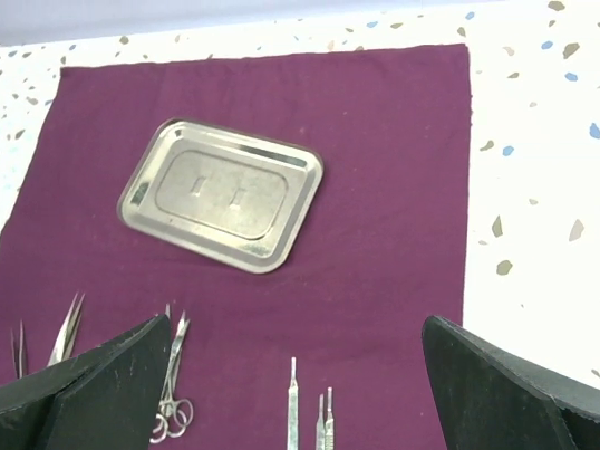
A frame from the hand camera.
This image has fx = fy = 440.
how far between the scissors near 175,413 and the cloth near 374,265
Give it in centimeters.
27.0 cm
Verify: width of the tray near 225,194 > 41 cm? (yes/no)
No
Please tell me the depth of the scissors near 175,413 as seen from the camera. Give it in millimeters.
476 mm
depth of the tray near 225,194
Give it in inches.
21.6 in
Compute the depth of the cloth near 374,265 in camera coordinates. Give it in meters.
0.477 m
